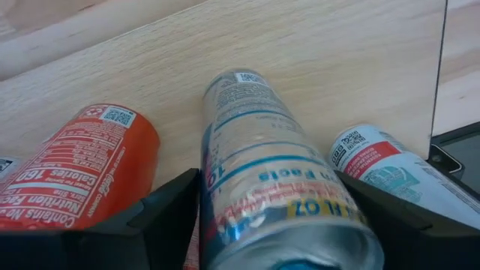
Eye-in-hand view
[request] Suppose the pale can located at (274, 180) were placed in the red can located at (75, 176)'s spot. Would it appear smaller in the camera image than it does now?
[reply] yes
[request] If the robot clears objects from left to right in the image, which does it pick first, the red can located at (75, 176) or the pale can located at (274, 180)?
[reply] the red can
[request] Should the photographer's focus distance for the red can located at (75, 176) be set nearer or farther compared with that for the pale can located at (274, 180)?
[reply] farther
[request] If the gripper swept sideways toward the red can located at (75, 176), which of its sides, left or right, would the gripper reach first, as seen from the camera?
[reply] right
